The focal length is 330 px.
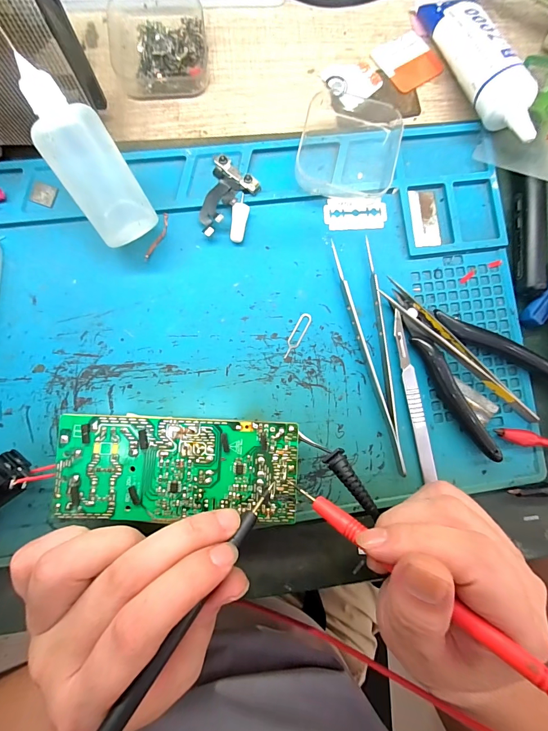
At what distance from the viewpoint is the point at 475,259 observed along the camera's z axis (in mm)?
228

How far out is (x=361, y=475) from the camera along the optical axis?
214 mm

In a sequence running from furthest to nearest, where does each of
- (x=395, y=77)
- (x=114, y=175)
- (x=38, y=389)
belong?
(x=395, y=77) → (x=38, y=389) → (x=114, y=175)

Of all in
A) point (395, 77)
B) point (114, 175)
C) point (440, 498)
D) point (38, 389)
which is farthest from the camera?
point (395, 77)

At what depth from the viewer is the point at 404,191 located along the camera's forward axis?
0.738 ft

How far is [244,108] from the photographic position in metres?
0.231

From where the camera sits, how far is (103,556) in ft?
0.464

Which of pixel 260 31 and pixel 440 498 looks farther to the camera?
pixel 260 31

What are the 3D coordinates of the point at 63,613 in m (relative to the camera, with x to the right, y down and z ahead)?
(-0.088, 0.103, 0.138)

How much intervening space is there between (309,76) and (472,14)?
11.3 cm

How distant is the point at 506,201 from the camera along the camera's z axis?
231 millimetres

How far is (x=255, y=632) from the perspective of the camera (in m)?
0.316

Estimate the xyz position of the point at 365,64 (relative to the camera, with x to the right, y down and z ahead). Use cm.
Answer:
(6.5, -21.3, 23.5)

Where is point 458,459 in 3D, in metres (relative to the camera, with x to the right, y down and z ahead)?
(0.121, 0.062, 0.218)

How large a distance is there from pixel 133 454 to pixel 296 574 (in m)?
0.125

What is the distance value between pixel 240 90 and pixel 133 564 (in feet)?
0.960

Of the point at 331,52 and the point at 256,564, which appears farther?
the point at 331,52

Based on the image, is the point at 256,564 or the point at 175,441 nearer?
the point at 175,441

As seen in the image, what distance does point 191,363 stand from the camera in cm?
21.3

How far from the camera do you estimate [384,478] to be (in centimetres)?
21.4

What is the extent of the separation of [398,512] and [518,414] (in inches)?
4.98

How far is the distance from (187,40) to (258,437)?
0.850ft
